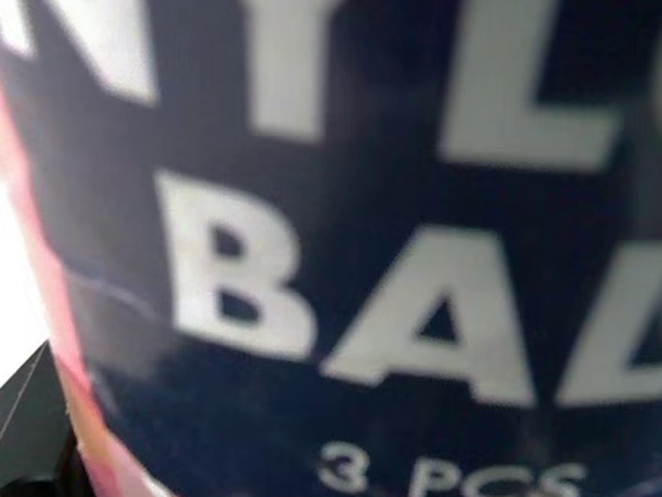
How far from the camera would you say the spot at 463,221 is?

The spot at 463,221 is at a depth of 1.5 in.

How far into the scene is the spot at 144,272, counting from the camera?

The spot at 144,272 has a depth from the camera of 1.8 in.

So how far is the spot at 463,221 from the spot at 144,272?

The actual distance between the spot at 463,221 and the spot at 144,272 is close to 0.9 in.

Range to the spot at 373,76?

The distance from the camera to the spot at 373,76 is 1.4 in.

